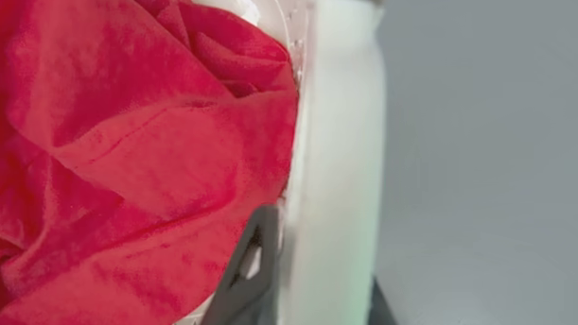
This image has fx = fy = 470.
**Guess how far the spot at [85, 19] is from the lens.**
About 0.175 metres

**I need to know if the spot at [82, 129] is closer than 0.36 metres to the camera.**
Yes

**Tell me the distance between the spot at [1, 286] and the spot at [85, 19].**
About 0.114 metres

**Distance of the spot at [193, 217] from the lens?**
About 0.174 metres

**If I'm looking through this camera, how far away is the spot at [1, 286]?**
About 0.186 metres

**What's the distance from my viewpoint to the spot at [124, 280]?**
About 0.172 metres

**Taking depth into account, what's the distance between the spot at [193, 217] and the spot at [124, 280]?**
About 0.035 metres

